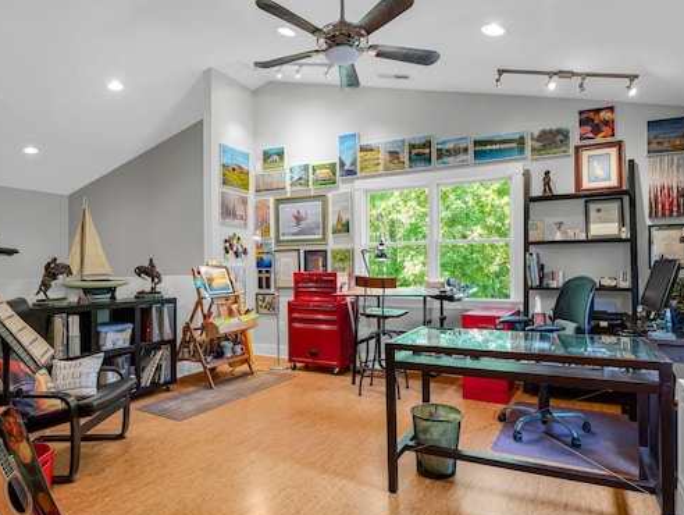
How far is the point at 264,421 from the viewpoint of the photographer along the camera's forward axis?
11.6 feet

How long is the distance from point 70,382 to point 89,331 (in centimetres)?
110

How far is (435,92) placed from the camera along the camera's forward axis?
5.12 meters

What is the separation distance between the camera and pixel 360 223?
18.2ft

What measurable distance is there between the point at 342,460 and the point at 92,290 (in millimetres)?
2728

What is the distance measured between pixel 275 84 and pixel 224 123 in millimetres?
959

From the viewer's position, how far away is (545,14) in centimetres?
290

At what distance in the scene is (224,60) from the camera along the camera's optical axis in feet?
17.2

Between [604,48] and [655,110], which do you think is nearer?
[604,48]

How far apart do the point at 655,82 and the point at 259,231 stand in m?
4.46

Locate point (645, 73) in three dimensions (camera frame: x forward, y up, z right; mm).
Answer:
(3435, 1435, 2374)

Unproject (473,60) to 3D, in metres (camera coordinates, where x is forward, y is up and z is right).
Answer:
(3.95, 1.74, 1.17)

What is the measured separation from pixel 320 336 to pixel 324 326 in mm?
128

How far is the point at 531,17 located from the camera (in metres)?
2.98

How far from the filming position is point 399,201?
17.7 feet

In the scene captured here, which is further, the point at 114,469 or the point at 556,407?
the point at 556,407

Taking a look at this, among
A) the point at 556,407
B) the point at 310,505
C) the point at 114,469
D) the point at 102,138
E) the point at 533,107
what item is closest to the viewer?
the point at 310,505

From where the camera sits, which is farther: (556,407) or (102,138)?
(102,138)

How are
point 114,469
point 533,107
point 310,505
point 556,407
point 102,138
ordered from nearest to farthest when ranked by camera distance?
point 310,505 → point 114,469 → point 556,407 → point 533,107 → point 102,138

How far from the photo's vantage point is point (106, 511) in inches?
89.5

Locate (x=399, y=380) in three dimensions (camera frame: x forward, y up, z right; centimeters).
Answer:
(472, -131, 62)

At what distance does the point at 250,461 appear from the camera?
110 inches

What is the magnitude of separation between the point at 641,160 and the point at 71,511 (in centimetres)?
505
